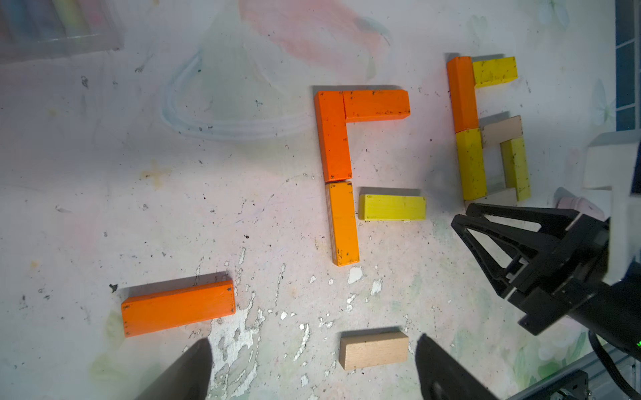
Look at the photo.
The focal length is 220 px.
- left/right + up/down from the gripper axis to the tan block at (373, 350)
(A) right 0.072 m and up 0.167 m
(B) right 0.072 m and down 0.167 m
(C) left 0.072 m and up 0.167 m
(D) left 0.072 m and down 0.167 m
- B
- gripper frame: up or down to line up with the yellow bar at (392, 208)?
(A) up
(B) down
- B
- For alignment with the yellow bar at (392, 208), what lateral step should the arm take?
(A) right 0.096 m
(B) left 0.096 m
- A
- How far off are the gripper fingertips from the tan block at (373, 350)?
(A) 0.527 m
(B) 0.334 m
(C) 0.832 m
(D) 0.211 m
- D
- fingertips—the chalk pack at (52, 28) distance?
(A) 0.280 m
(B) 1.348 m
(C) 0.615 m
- A
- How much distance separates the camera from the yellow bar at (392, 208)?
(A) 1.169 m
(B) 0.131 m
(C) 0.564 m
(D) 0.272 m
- D
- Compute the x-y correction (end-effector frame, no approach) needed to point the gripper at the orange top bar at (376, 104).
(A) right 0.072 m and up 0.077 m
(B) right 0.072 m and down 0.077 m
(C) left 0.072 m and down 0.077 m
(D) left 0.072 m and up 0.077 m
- A
